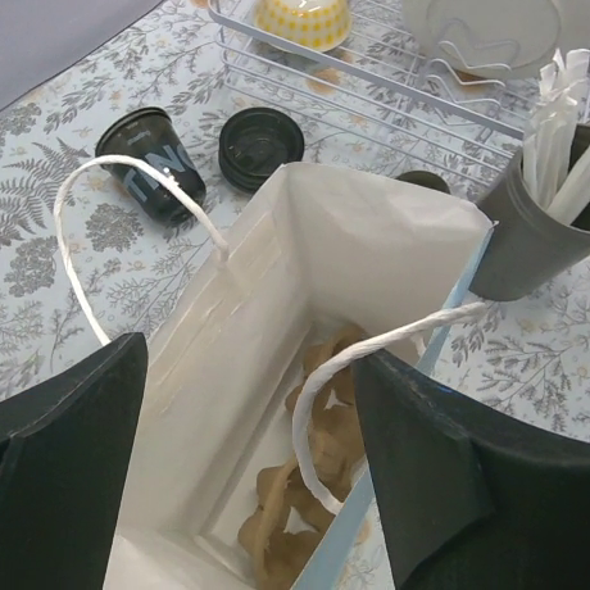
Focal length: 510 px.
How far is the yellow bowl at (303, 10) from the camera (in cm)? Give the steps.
Physical size ≈ 11.0 cm
Opposite edges: (255, 13), (349, 13)
Size in pixels = 349 - 255 = 94 px
Depth = focal length * physical size / size in pixels = 510 * 11.0 / 94 = 59.7 cm
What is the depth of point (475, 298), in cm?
52.2
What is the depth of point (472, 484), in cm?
6.9
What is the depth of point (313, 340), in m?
0.44
